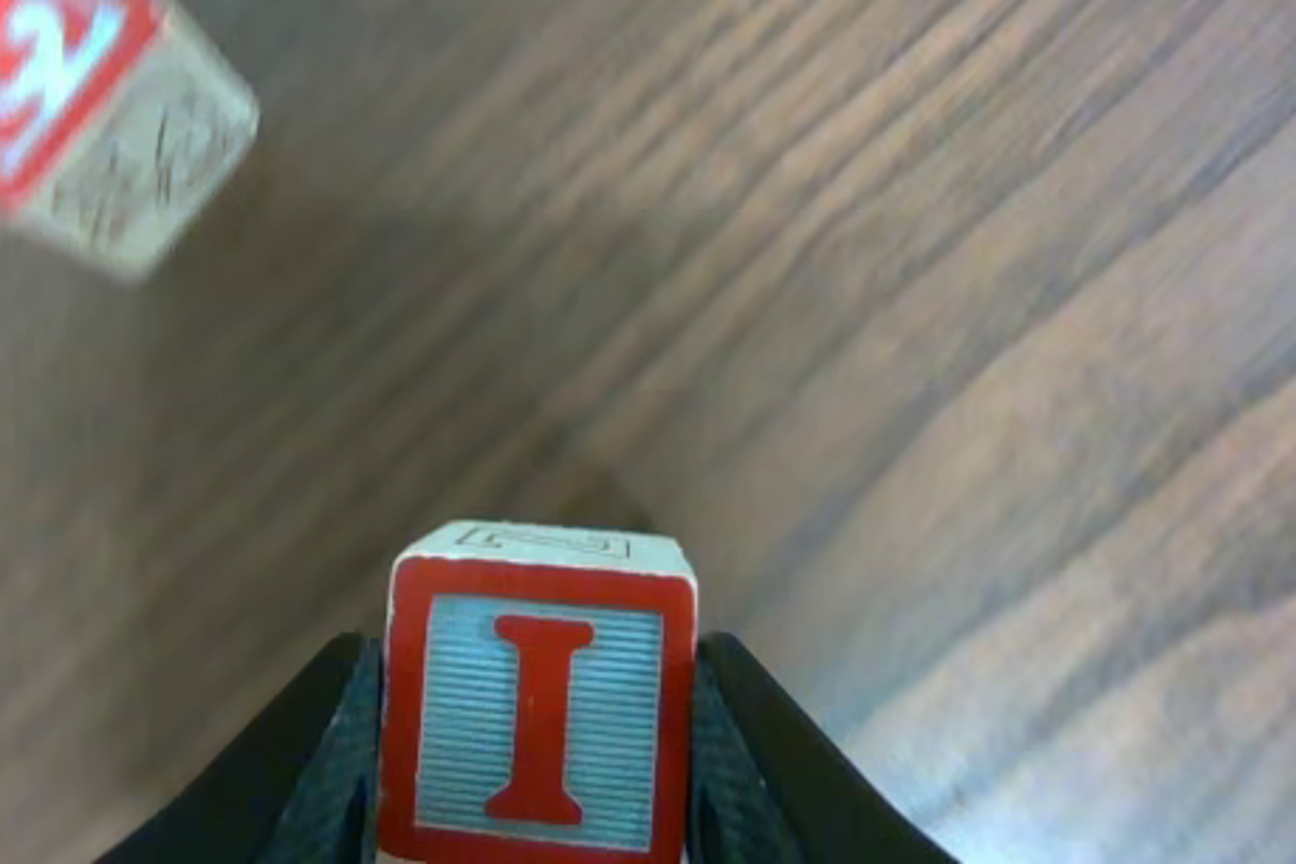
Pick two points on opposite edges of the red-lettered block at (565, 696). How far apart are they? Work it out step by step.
Actual span ≈ 2.7 cm
Edge pixels: (387, 688), (686, 702)
Span in the image = √((686 - 387)² + (702 - 688)²) = 299 px
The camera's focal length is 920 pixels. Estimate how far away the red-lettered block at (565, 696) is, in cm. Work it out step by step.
Depth = focal length × actual span / span in the image = 920 × 2.7 / 299 = 8.3 cm
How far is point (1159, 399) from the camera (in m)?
0.117
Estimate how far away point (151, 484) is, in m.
0.124
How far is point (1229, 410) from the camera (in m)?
0.116
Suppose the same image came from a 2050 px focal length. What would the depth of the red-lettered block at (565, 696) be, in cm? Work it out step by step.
Depth = focal length × actual span / span in the image = 2050 × 2.7 / 299 = 18.5 cm
